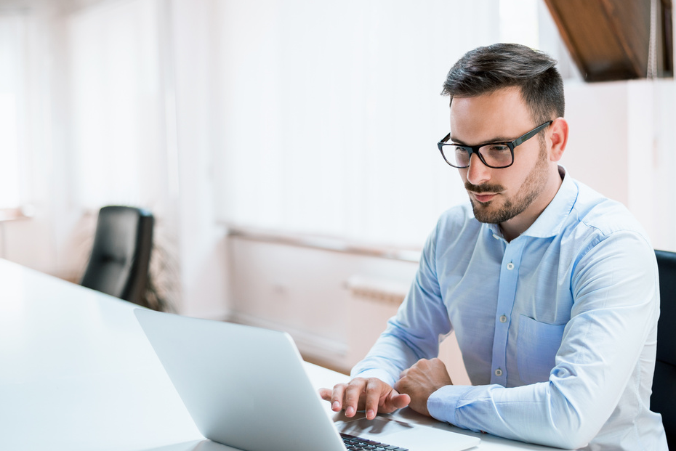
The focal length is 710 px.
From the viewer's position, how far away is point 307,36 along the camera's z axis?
4137mm

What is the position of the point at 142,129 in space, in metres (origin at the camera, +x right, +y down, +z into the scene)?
(-1.48, -0.73, 5.41)

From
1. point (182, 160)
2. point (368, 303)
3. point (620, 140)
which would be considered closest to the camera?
point (620, 140)

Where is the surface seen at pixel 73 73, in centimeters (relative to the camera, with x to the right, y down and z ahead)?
(-199, -114, 539)

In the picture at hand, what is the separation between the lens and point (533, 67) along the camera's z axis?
142cm

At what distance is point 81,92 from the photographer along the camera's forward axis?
544 centimetres

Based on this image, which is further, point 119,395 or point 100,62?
point 100,62

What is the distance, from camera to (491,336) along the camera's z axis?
1.53m

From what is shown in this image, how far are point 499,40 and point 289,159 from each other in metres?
1.74

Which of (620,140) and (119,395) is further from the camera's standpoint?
(620,140)

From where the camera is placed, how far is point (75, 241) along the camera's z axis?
543 cm

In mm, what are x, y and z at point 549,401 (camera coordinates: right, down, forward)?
(338, 282, 1129)

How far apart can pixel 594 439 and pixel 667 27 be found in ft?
5.42

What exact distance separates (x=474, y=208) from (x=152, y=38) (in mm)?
4351

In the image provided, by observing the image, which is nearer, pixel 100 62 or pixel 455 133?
pixel 455 133

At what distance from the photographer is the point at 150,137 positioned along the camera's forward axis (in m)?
5.37

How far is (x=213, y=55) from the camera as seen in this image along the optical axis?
514 cm

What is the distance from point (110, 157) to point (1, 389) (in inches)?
168

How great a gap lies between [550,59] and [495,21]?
5.36ft

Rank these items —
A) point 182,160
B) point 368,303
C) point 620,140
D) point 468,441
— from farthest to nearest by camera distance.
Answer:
1. point 182,160
2. point 368,303
3. point 620,140
4. point 468,441

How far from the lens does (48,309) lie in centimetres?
226

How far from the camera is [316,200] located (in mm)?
4210

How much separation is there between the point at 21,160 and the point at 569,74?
3919 mm
